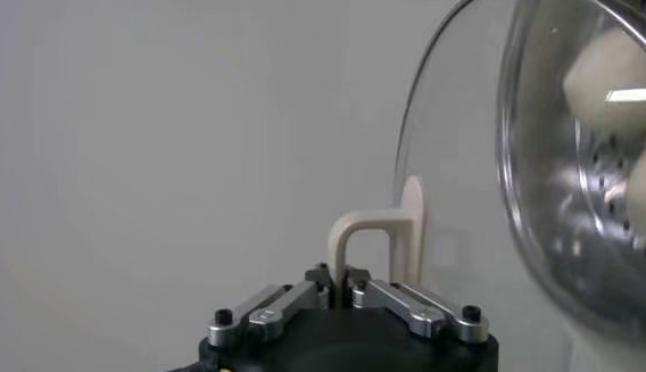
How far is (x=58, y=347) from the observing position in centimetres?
64.1

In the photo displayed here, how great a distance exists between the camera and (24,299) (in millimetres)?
627

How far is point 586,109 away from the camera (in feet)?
0.942

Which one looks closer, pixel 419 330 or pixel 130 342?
pixel 419 330

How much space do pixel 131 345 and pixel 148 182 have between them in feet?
0.941

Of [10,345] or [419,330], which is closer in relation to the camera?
[419,330]

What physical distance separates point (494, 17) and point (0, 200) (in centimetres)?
81.2

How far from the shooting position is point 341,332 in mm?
159

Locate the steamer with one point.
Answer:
[540, 156]

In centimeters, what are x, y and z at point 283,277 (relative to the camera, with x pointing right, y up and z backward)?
(-6.5, -14.8, -60.9)

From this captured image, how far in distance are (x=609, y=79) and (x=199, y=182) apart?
20.54 inches

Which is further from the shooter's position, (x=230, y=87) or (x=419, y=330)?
(x=230, y=87)

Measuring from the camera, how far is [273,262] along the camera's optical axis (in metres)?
0.606

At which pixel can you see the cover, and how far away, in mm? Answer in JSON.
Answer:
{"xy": [461, 178], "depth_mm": 565}

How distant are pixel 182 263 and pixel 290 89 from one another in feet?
1.092

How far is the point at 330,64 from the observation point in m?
0.558

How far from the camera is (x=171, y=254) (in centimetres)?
61.1

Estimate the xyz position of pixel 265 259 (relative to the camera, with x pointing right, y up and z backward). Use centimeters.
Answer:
(-9.4, -12.0, -60.7)

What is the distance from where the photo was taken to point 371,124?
567 mm
